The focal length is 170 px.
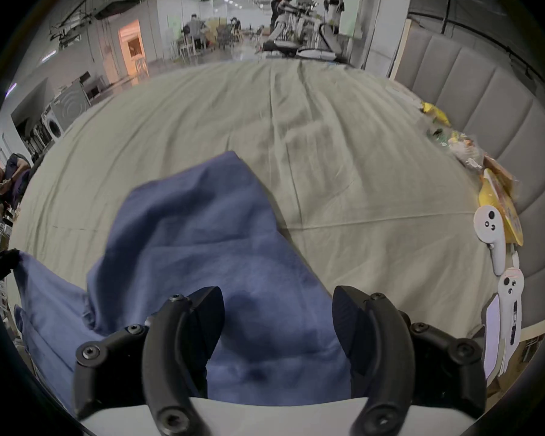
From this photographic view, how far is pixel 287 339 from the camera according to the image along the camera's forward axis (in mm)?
108

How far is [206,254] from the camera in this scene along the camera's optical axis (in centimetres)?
13.1

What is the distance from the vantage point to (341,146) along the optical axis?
0.200 metres

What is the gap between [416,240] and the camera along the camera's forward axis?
0.137m

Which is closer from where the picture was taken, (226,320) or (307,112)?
(226,320)

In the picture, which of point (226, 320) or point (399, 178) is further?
point (399, 178)

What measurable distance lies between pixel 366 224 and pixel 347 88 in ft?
1.289

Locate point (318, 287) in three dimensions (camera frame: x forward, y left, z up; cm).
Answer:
(11.9, -3.4, -5.2)

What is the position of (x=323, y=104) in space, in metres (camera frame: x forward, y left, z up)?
(0.261, -0.092, 0.208)

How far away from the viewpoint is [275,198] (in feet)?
0.519

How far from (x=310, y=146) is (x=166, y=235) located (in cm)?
18.7

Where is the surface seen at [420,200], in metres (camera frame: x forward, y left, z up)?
(0.163, -0.185, 0.022)

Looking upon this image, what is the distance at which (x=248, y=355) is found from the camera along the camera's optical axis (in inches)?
4.10

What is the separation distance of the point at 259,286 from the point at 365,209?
0.402ft

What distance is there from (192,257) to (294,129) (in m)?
0.199

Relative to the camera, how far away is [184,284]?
120mm

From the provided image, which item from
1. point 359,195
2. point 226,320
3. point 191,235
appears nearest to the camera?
point 226,320

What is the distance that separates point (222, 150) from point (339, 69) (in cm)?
61.9

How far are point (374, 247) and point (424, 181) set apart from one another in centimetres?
15.5

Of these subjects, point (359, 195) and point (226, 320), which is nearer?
point (226, 320)

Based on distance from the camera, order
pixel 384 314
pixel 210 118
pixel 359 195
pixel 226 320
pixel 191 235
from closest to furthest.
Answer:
1. pixel 384 314
2. pixel 226 320
3. pixel 191 235
4. pixel 359 195
5. pixel 210 118

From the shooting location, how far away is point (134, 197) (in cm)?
15.5

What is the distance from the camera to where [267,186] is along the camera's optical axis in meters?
0.165
